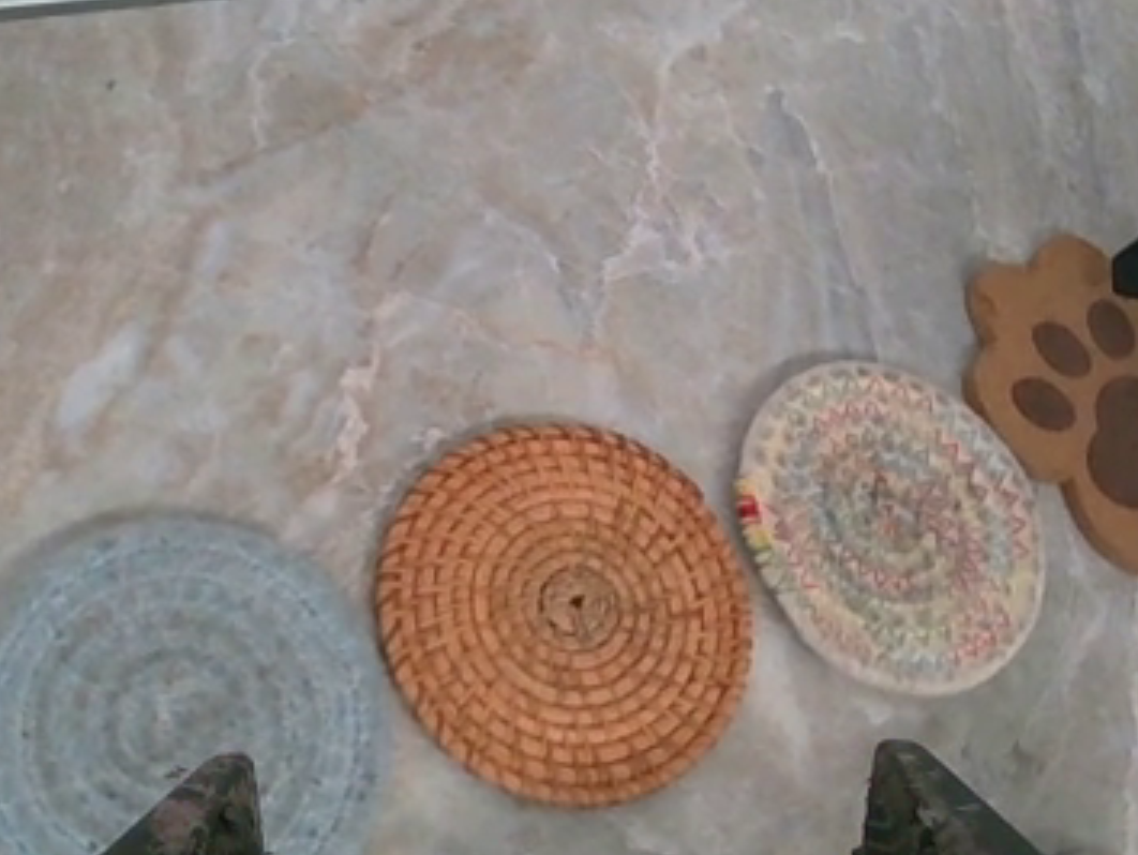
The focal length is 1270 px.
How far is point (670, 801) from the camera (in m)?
0.335
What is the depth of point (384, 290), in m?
0.377
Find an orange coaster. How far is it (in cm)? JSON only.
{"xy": [560, 609], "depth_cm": 34.5}
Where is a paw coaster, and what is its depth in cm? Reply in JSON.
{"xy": [1120, 403], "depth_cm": 43.7}
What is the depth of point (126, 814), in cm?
29.0
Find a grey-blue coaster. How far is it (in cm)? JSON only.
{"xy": [152, 711], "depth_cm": 30.1}
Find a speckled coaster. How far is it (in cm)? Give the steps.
Pixel: (888, 522)
Edges: (779, 385), (1001, 664)
Size in the image = √((1001 − 779)² + (664 − 385)²) = 357 px
Physical size ≈ 10.6 cm
Depth = focal length × physical size / size in the image = 1270 × 10.6 / 357 = 37.7 cm
